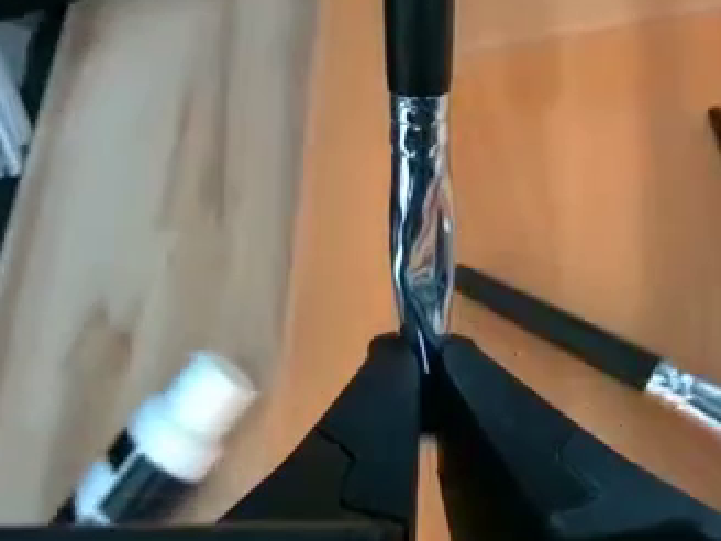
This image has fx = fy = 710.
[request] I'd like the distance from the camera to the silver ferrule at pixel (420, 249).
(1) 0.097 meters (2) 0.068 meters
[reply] 1
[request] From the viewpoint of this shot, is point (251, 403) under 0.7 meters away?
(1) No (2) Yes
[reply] 2
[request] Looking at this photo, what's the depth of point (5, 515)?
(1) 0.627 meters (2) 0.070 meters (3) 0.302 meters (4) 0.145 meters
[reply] 3
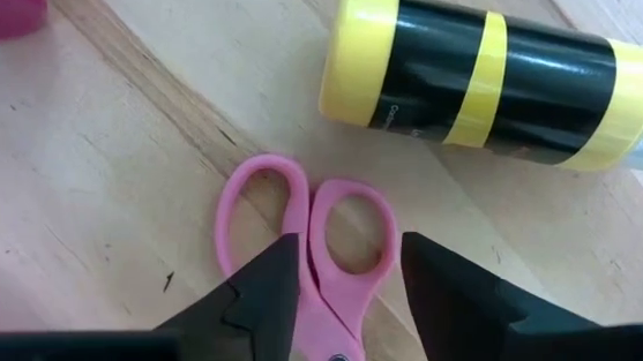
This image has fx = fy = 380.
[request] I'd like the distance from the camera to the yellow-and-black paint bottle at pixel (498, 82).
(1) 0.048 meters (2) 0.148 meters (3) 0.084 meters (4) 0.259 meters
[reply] 3
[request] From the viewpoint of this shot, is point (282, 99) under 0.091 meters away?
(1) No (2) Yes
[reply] 1
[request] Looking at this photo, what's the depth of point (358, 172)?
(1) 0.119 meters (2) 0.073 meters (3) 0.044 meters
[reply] 1
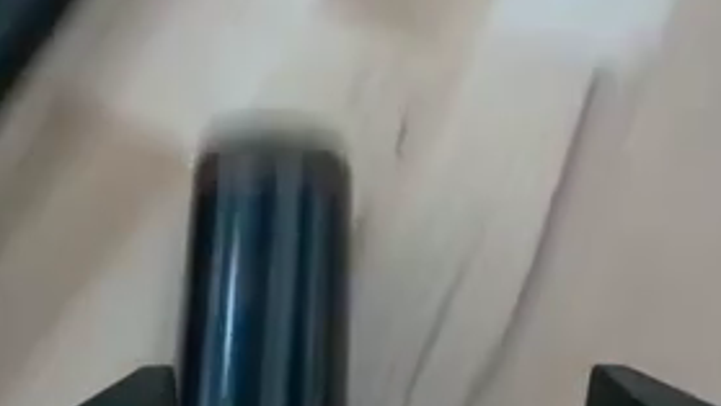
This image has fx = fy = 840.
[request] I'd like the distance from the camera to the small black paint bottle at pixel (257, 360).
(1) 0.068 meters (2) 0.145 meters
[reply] 2
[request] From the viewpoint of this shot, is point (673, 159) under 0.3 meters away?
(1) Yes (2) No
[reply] 1
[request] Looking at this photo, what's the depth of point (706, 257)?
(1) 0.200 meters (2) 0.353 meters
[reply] 1
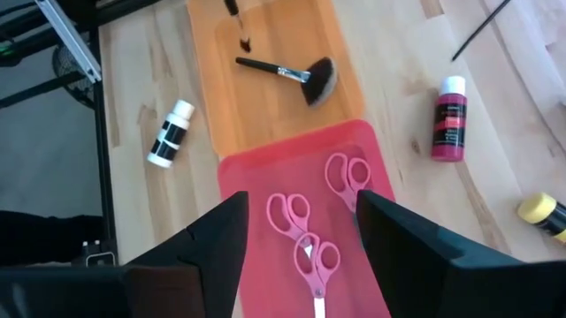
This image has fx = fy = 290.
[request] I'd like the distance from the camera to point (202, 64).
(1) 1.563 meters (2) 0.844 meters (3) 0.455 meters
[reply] 3
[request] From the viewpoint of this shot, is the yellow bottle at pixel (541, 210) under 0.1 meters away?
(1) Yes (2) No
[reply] 2
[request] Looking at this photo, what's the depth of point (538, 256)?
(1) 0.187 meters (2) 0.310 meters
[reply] 2
